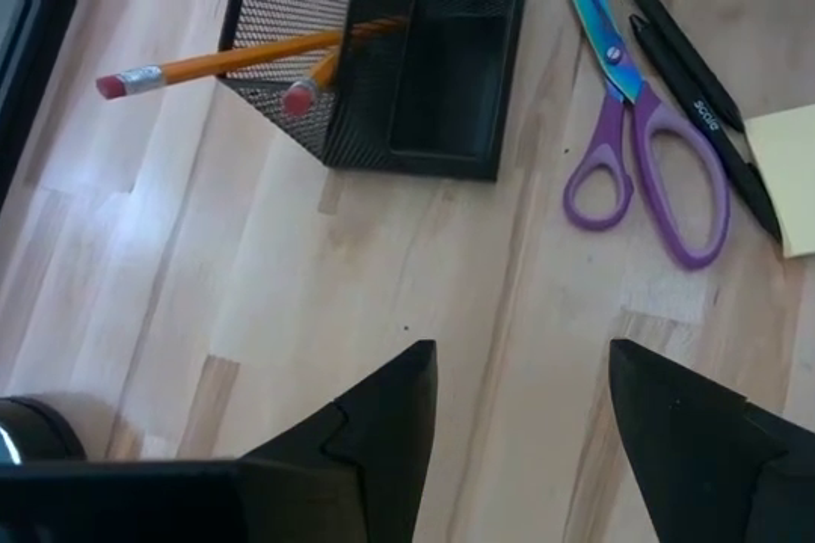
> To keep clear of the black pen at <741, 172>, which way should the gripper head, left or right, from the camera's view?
left
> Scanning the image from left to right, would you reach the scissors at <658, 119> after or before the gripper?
after
